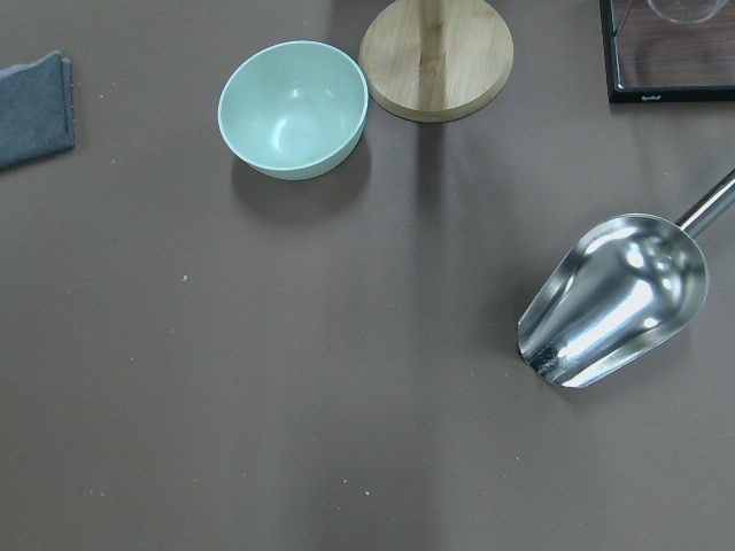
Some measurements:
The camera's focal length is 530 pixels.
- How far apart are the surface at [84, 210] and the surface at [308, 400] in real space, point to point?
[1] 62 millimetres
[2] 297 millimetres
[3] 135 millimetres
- 2
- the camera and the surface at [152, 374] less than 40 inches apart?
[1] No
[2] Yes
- 2
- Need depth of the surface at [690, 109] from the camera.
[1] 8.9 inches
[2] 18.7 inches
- 2
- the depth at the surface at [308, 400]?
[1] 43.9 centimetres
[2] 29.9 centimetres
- 1
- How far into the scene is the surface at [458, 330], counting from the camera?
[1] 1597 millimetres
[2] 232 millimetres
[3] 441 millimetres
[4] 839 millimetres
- 3
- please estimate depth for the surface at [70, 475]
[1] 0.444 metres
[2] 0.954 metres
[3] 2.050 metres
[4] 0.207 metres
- 1
